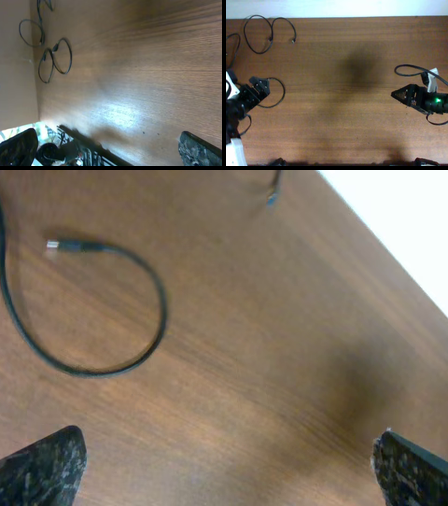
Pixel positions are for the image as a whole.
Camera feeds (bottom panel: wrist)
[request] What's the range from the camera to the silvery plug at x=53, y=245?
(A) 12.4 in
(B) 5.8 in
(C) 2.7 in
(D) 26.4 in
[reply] A
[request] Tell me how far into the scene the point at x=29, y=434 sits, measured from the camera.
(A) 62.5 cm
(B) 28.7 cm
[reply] B
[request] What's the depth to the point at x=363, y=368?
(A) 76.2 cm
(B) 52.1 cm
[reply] B
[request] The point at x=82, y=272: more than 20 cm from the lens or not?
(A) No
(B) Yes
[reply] B
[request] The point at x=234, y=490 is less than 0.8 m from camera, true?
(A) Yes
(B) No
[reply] A
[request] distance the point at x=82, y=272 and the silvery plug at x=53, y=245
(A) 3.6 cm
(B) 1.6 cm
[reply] A
